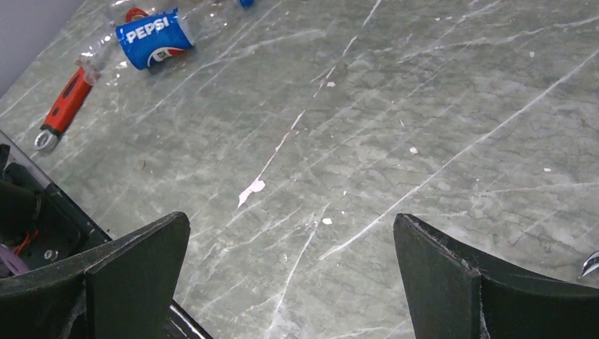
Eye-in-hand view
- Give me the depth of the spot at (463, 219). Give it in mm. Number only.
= 267
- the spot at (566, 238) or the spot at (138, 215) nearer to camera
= spot at (566, 238)
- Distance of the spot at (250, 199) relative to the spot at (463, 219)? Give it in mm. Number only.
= 185
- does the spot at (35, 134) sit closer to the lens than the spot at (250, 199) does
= No.
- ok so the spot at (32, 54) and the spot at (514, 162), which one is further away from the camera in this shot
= spot at (32, 54)
